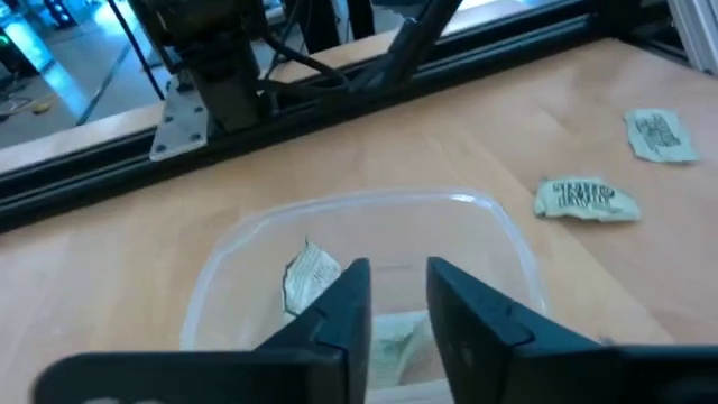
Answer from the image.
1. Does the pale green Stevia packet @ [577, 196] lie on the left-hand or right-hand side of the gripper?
right
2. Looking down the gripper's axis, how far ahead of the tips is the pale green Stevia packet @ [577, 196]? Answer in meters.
0.105
